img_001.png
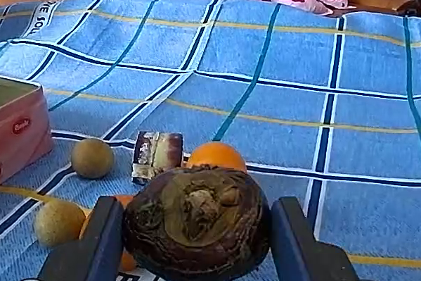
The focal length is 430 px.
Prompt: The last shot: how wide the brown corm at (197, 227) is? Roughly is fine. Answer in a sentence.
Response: To grasp the brown corm at (197, 227), the gripper must open about 4 cm.

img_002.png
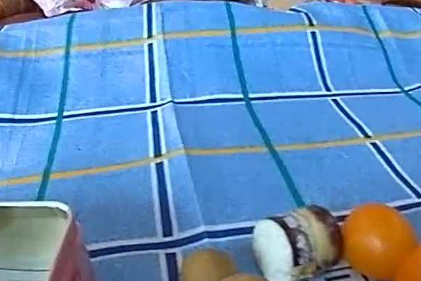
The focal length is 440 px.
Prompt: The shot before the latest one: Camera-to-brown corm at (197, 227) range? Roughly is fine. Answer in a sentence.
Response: From the lens, the brown corm at (197, 227) is about 11 cm away.

